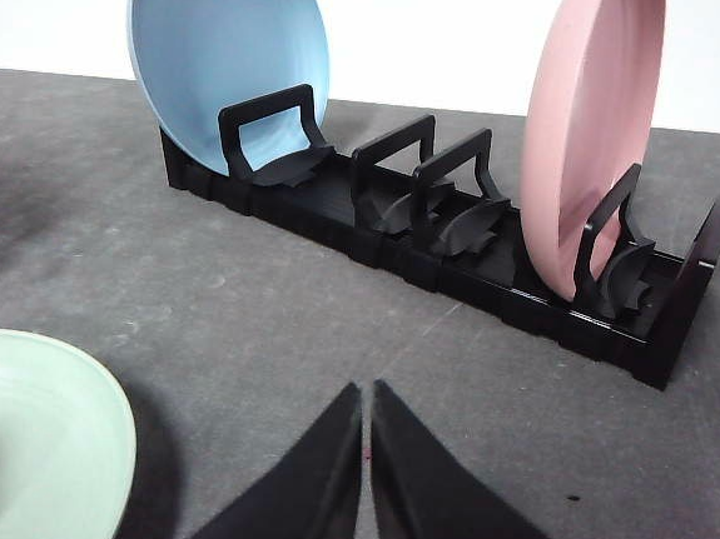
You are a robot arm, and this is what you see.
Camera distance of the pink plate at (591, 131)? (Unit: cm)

36.1

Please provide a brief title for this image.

Plates and a Dish Rack

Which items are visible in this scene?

The scene shows a rack, a blue plate, a pink plate, a pale green plate, a dark grey surface and dark gripper fingers.

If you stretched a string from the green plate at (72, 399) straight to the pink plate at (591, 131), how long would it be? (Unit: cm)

33.2

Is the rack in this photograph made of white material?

No, the rack is black.

